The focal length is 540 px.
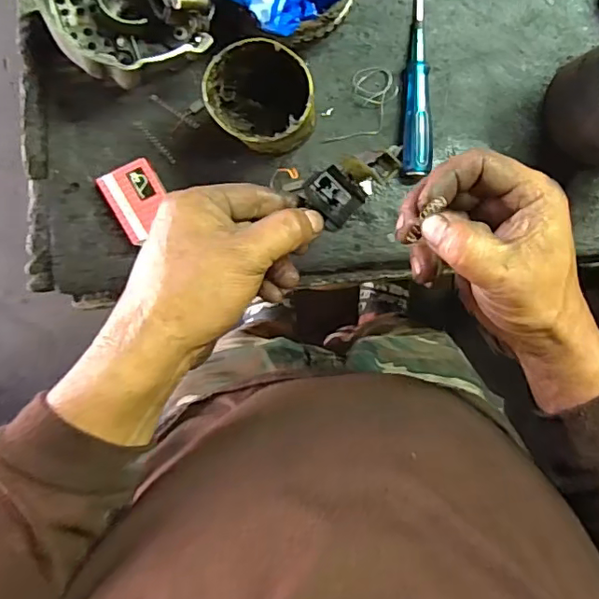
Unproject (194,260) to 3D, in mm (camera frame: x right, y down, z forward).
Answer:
(-52, -24, 309)

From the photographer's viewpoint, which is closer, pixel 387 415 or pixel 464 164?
pixel 464 164

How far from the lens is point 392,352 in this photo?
61.0cm

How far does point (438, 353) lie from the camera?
2.073ft

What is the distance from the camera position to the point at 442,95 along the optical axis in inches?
18.89

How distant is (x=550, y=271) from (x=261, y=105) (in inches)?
12.10

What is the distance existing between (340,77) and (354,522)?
0.374 meters

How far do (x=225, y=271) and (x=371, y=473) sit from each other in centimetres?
12.6

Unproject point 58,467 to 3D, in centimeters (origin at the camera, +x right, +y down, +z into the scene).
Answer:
(-10.6, 7.3, 30.2)

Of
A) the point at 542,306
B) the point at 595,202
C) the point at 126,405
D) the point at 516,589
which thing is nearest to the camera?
the point at 516,589

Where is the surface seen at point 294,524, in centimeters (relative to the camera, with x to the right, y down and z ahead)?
(0.2, 9.1, 25.5)

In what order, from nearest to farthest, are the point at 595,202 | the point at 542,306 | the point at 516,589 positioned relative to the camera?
the point at 516,589, the point at 542,306, the point at 595,202

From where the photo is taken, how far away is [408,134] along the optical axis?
1.534ft

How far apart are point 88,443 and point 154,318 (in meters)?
0.064

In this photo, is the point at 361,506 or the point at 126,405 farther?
the point at 126,405

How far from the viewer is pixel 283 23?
0.405 m

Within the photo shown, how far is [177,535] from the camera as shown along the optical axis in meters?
0.283

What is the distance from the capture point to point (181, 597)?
25.4 centimetres

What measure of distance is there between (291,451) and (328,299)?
989 millimetres

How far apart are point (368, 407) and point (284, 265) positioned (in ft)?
0.340

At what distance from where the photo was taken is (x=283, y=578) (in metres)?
0.240

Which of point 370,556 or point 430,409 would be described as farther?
point 430,409

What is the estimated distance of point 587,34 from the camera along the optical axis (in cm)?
45.1
